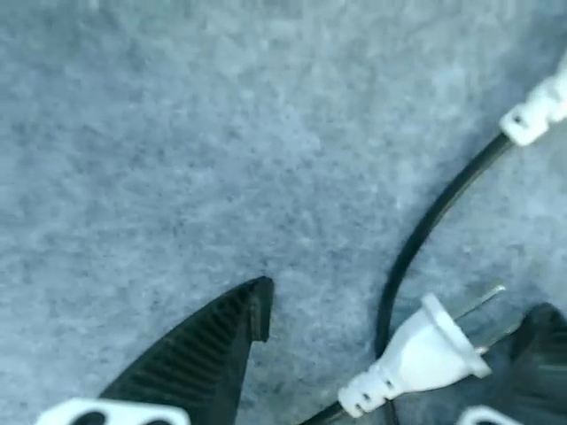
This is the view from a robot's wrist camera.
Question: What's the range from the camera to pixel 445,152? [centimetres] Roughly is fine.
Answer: ~10 centimeters

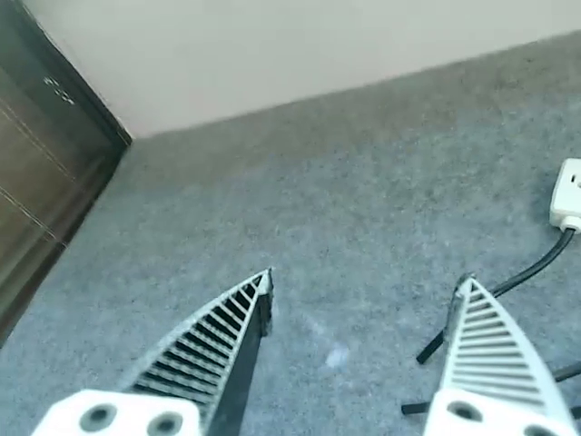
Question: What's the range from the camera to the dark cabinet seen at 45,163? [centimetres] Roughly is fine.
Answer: ~57 centimeters

